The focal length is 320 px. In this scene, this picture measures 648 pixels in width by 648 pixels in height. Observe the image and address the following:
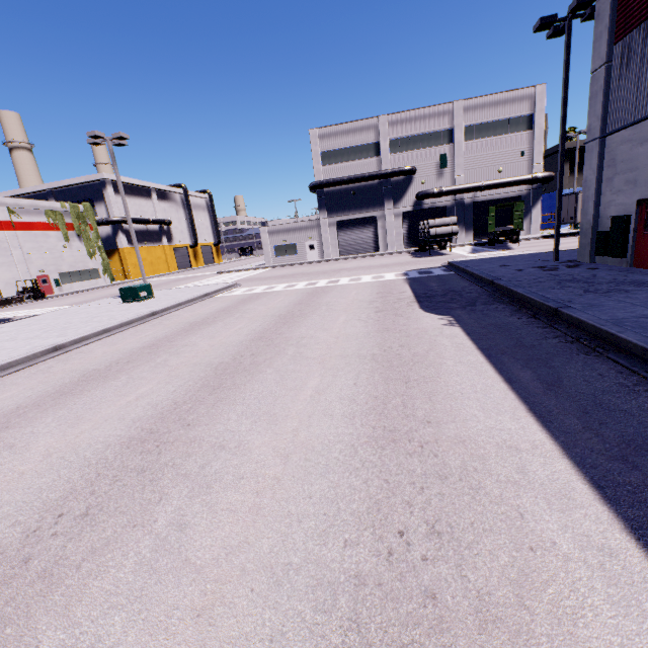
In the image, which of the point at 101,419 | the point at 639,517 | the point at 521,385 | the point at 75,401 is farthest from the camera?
the point at 75,401

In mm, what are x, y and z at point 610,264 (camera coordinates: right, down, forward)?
(11456, -2372, 12977)

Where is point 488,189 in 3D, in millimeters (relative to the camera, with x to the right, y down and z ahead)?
(18059, -14725, 35562)

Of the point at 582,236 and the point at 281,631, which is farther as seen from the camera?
the point at 582,236

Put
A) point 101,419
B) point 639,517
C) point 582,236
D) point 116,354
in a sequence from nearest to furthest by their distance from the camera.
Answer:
point 639,517, point 101,419, point 116,354, point 582,236

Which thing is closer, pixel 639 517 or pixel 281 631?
pixel 281 631

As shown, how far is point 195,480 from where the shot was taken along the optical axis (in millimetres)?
3955

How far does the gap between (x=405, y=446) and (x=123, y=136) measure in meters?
23.6

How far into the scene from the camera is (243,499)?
11.7ft

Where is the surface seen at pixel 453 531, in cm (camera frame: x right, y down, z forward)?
(115, 184, 289)

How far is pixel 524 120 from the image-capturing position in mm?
34469

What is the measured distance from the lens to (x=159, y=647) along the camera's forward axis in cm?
229

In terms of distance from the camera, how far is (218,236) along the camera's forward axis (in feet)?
253

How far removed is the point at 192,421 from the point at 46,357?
8.43 m

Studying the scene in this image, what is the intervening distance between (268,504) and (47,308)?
105ft

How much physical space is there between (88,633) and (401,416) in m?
3.84

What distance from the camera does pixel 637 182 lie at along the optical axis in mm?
11305

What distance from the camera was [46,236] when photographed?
39062mm

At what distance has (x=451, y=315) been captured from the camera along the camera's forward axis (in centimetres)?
967

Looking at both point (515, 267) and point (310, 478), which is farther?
point (515, 267)

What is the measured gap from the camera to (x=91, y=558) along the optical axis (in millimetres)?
3070

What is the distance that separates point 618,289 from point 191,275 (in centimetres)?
4545

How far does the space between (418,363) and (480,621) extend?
4.55 meters
